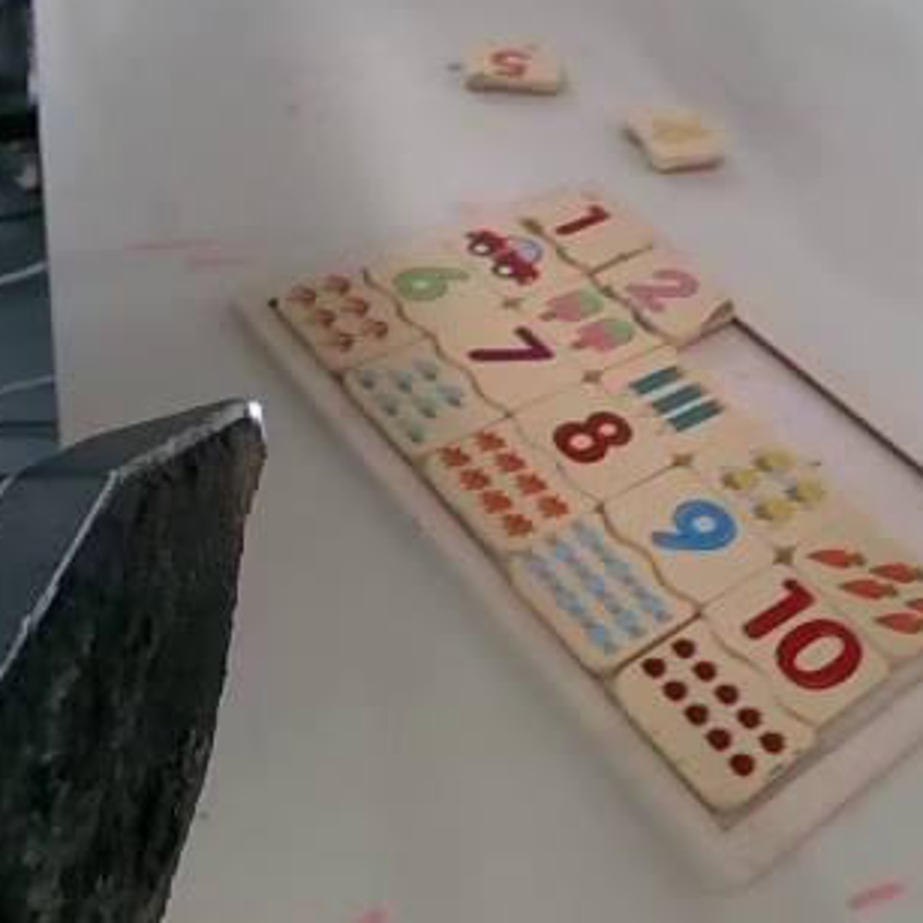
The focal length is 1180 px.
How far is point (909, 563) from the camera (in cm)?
27.6
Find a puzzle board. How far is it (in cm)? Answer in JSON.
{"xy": [753, 587], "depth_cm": 26.6}
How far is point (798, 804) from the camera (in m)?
0.229
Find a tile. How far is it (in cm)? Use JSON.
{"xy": [699, 702], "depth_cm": 24.2}
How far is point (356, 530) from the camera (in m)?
0.271
